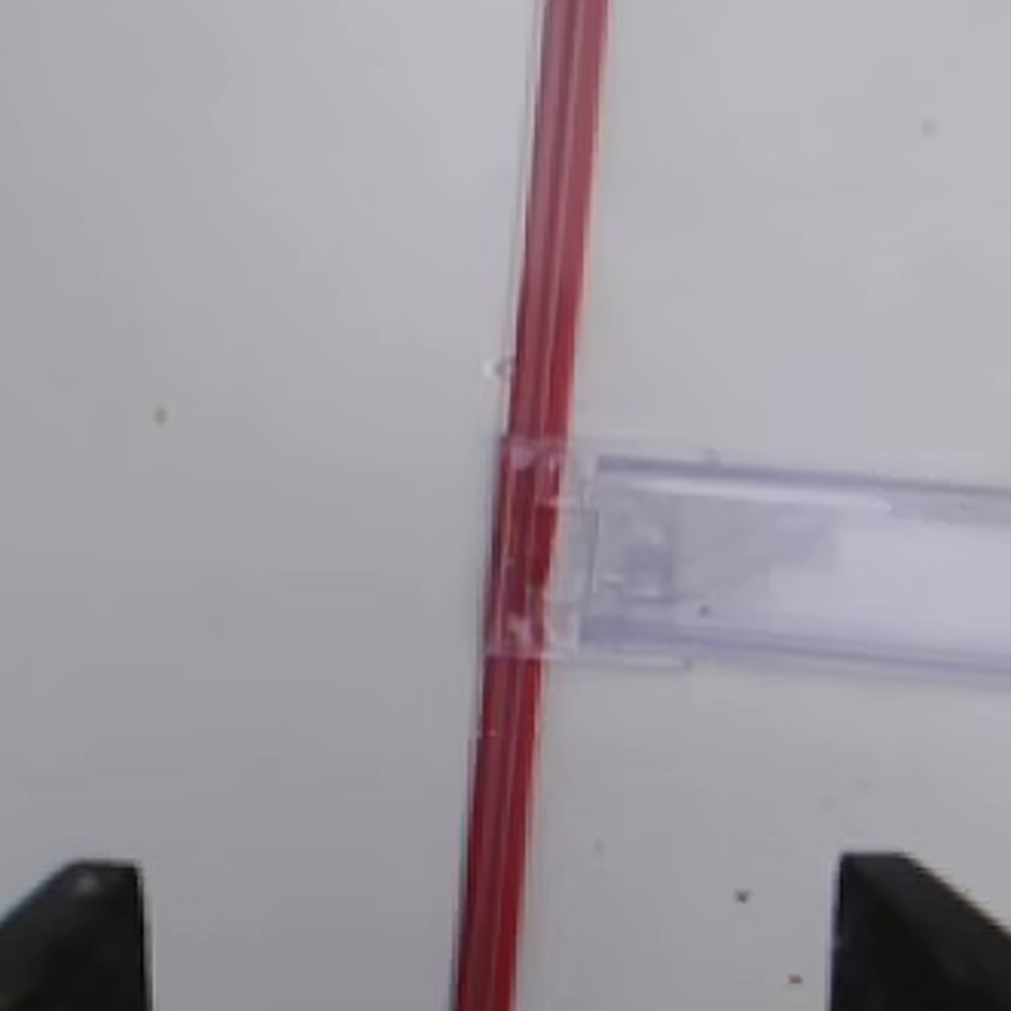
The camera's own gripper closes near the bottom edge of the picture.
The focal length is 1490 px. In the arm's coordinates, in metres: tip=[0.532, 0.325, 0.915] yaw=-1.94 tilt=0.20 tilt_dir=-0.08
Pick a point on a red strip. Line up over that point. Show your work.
Red strip: pixel (523, 694)
Going straight down, the gripper lands at: (527, 632)
Error right in the image ≈ -0.001 m
Error up in the image ≈ -0.012 m
Image right, in the arm's axes = (cos(yaw), sin(yaw)) = (cos(-1.94), sin(-1.94)) = (-0.361, -0.933)
Image up, in the arm's axes = (-sin(yaw), cos(yaw)) = (0.933, -0.361)
Move = error right × image right + error up × image up = -0.001 × (-0.361, -0.933) + (-0.012) × (0.933, -0.361) = (-0.011, 0.005) m
Target = tip + move = (0.532, 0.325) + (-0.011, 0.005) = (0.521, 0.330) m
Distance to move = √((-0.011)² + 0.005²) = 0.012 m
Lined up to begin with (within 0.02 m)? 0.012 < 0.02, so yes
